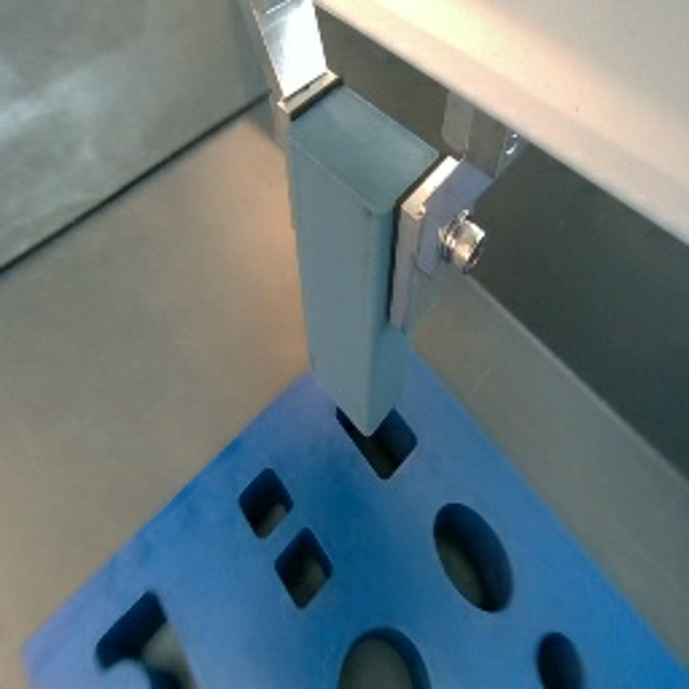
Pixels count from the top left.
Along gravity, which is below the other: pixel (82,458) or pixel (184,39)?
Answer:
Pixel (82,458)
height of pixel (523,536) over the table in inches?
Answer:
1.9in
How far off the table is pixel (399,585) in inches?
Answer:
1.9in
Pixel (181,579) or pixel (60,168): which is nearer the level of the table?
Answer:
Pixel (60,168)
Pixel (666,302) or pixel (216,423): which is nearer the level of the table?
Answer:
Pixel (216,423)
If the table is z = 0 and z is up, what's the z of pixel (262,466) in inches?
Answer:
1.9in
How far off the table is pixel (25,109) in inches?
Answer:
2.2in
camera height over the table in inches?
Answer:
10.5in
